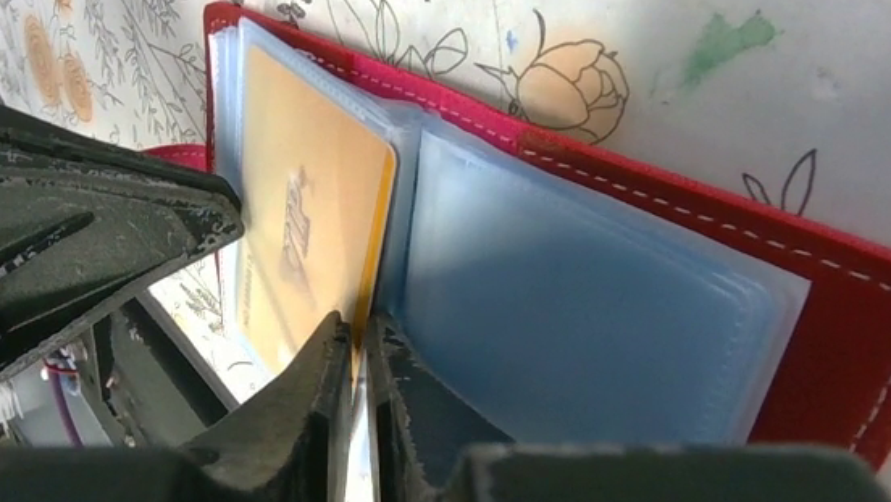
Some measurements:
Query: distance gripper fingertips→the card holder seen at 885,312?
[a] 15.8 cm [b] 5.6 cm [c] 26.6 cm [d] 9.4 cm
Result: d
